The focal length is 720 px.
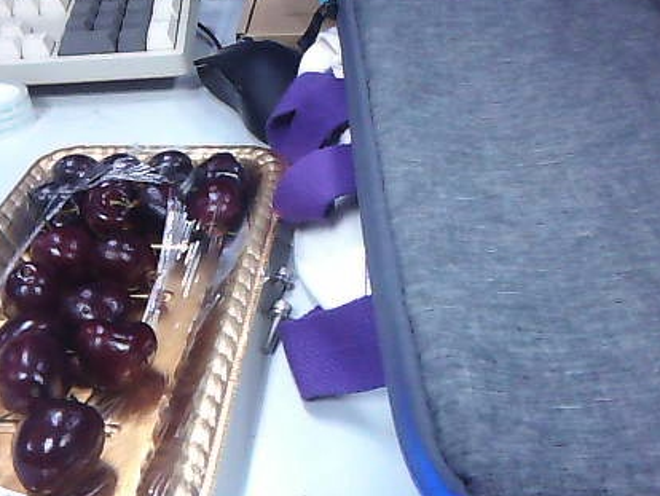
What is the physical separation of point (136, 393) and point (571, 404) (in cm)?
16.8

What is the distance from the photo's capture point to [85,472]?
249 mm

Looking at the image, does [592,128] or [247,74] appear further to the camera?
[247,74]

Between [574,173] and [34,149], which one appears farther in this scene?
[34,149]

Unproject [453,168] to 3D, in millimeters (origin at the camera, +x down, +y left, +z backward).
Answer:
(-30, -47, -274)

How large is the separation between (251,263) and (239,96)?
0.17 meters

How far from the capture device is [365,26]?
350 mm

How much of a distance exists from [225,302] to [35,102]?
0.28 m

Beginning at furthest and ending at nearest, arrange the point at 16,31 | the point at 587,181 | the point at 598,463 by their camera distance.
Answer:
the point at 16,31 → the point at 587,181 → the point at 598,463

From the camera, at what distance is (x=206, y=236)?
33.1 cm

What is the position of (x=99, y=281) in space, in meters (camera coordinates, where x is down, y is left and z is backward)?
(0.015, 0.100, -0.314)

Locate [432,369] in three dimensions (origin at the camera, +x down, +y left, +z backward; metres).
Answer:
(0.033, -0.028, -0.199)

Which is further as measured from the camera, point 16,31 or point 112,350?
point 16,31

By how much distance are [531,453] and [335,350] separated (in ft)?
0.35

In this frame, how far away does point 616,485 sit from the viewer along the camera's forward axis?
171 millimetres

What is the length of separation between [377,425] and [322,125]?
0.15 metres

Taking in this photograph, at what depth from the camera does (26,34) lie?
0.49 meters

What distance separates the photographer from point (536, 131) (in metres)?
0.29

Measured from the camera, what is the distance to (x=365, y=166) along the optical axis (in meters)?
0.28

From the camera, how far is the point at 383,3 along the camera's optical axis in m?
0.36

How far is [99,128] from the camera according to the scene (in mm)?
463

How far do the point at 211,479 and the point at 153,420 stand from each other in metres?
0.05

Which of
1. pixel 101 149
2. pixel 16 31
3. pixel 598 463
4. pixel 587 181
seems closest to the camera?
pixel 598 463
